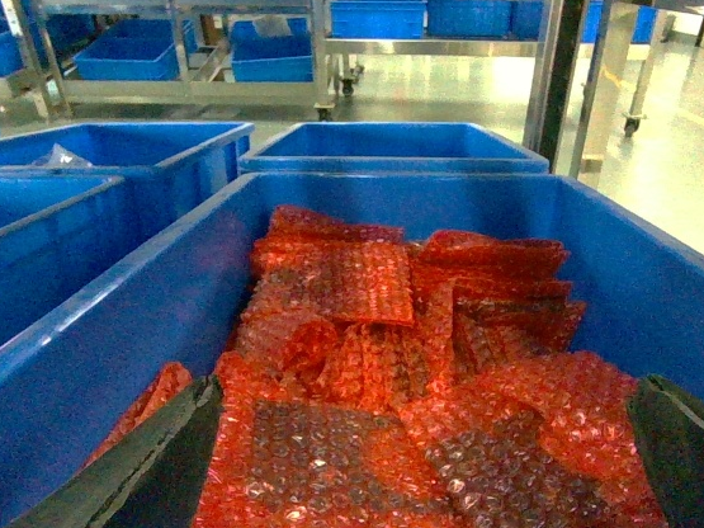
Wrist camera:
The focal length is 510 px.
1. How far back from the lens is the surface at (286, 187) (inches)?
21.8 inches
2. How far is the surface at (160, 244) from me, looking through this camera (inches)?
13.2 inches
3. What's the depth to the surface at (133, 480) (inches)?
2.8 inches
4. Please compare the surface at (684, 496) and the surface at (629, 27) and say which is nearer to the camera.
the surface at (684, 496)
